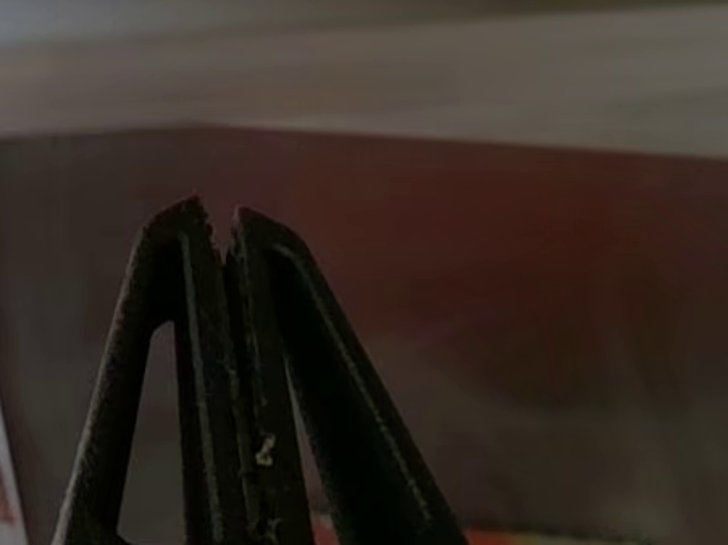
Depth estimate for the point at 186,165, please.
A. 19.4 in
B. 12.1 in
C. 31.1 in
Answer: A
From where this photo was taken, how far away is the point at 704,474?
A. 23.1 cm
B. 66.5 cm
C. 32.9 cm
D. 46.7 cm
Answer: B
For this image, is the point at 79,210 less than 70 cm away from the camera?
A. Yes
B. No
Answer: A
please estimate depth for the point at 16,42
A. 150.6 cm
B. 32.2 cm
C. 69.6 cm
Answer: B
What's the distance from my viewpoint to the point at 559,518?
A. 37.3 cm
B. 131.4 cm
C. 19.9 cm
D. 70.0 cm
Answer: D
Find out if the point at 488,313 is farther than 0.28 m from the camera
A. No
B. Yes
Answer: B
